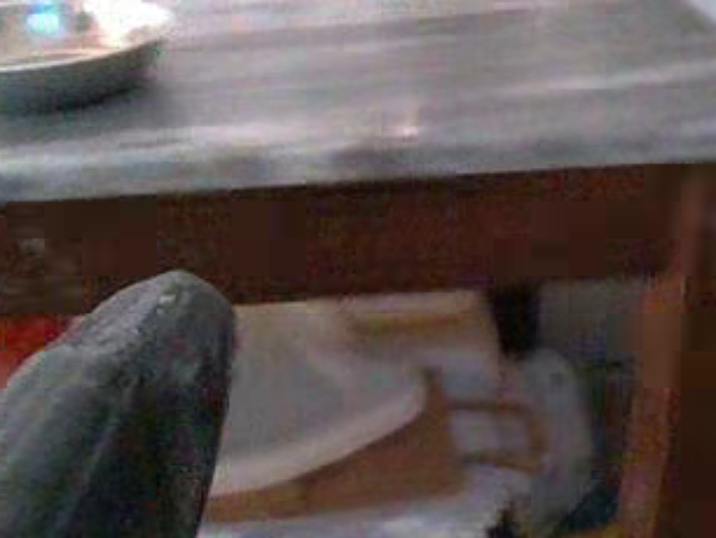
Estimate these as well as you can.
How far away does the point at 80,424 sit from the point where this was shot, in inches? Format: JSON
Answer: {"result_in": 2.8}
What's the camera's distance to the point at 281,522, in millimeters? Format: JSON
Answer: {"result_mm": 826}
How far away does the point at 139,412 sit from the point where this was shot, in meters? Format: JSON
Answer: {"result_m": 0.077}
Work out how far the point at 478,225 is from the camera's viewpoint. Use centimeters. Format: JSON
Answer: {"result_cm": 43.4}
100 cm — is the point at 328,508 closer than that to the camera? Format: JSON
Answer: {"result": true}
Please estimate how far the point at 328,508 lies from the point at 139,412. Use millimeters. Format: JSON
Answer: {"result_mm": 781}
